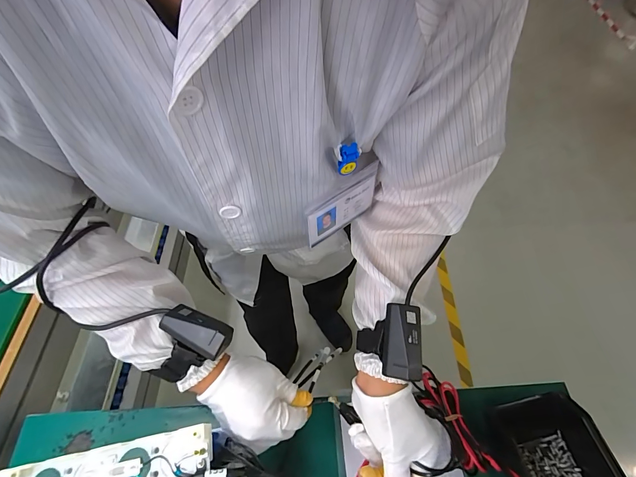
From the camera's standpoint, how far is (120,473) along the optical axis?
313 millimetres

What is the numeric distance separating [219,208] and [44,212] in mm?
147

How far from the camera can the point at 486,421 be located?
1.408 feet

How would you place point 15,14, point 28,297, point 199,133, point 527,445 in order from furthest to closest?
point 28,297 → point 527,445 → point 199,133 → point 15,14

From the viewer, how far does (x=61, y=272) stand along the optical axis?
30.0cm

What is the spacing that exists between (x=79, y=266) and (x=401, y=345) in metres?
0.317

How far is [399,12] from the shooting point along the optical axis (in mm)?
185

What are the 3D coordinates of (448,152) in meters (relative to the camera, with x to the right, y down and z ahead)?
(0.118, -0.078, 0.290)

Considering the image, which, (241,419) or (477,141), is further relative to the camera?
(241,419)

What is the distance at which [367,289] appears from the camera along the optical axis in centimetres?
37.3

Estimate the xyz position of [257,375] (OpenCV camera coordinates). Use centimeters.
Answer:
(-6.7, 15.3, 35.8)

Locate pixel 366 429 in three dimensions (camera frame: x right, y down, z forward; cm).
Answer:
(5.0, 19.8, 33.2)

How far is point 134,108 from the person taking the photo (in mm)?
216

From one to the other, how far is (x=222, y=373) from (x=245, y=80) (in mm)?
292

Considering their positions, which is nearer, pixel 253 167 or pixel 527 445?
pixel 253 167

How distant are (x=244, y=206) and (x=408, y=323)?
0.195 m

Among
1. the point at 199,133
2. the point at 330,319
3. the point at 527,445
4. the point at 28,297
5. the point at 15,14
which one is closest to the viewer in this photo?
the point at 15,14

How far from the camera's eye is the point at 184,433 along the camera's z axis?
1.049 ft

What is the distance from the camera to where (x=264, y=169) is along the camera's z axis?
269 mm

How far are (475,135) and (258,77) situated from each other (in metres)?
0.189

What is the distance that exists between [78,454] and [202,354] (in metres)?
0.155

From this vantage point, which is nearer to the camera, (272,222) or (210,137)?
(210,137)

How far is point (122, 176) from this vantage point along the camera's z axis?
26.2 centimetres
